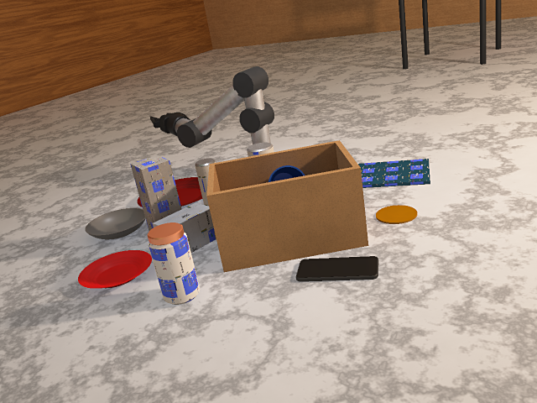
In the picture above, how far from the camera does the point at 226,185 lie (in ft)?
3.931

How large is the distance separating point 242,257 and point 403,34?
1.991 metres

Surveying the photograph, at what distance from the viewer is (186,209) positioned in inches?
47.45

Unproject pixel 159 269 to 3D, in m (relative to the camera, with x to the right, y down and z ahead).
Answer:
(-0.197, 0.123, 0.953)

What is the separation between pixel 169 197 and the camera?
3.951 feet

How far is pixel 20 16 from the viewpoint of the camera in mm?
3555

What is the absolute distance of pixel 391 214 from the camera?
1.177m

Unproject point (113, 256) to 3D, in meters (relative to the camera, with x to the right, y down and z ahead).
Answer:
(-0.349, 0.124, 1.184)

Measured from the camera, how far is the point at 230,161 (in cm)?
117.8

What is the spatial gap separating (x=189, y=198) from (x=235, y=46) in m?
3.931

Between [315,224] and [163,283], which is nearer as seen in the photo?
[163,283]

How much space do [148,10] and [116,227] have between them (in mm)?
3623

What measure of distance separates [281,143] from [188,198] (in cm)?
49.8

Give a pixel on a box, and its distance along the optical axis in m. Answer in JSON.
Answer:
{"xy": [156, 188], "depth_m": 1.180}

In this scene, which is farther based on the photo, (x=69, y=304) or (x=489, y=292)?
(x=69, y=304)

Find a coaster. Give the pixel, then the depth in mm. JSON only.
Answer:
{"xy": [396, 214], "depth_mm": 1172}

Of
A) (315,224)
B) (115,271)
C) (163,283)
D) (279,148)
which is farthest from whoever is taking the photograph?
(279,148)

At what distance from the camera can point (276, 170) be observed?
107.5 centimetres

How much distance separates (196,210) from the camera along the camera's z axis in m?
1.191
